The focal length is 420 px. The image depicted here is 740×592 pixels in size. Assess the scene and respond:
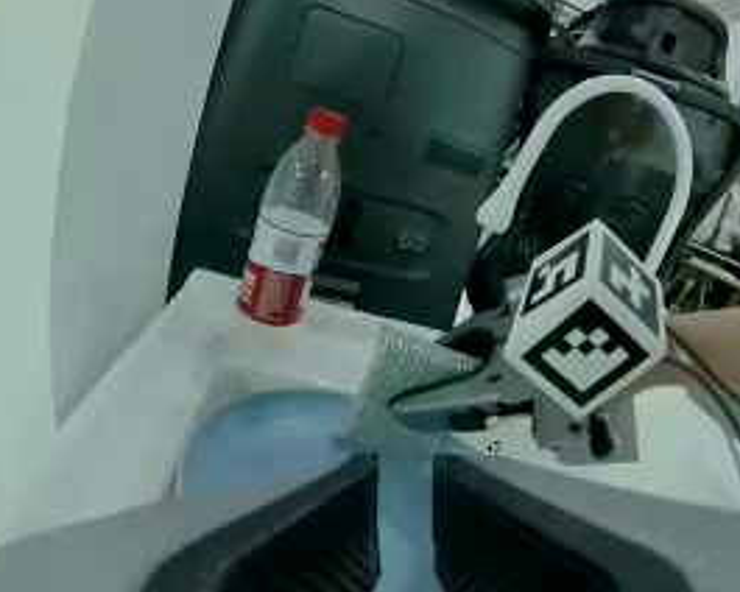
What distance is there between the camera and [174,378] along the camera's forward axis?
31.8cm

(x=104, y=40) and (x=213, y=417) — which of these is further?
(x=213, y=417)

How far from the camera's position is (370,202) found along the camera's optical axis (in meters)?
0.667

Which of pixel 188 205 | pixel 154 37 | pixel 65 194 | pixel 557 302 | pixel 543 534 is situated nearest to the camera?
pixel 543 534

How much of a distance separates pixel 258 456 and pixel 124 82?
283mm

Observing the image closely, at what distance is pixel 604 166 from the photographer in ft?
2.742

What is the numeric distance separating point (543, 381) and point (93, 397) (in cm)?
28.4

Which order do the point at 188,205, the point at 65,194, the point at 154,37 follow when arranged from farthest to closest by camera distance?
the point at 188,205 → the point at 154,37 → the point at 65,194

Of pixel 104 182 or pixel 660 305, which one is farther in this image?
pixel 104 182

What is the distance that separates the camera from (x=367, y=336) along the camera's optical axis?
47.0 cm

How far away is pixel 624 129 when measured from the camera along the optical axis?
0.765m

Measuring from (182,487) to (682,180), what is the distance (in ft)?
1.626

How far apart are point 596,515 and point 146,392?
30.4cm

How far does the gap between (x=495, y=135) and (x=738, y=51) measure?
7.087m

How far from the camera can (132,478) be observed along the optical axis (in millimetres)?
229

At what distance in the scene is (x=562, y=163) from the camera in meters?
0.883

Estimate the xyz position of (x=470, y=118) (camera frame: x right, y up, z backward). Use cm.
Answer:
(16.6, 29.6, -65.0)

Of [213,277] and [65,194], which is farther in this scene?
[213,277]

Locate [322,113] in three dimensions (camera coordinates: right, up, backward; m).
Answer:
(-0.040, 0.148, -0.322)

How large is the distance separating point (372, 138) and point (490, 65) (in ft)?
0.784

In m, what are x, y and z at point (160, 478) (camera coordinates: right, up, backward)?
(-0.128, -0.113, -0.240)

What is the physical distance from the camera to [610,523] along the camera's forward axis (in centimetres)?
6.1

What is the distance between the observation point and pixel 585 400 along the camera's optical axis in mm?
219
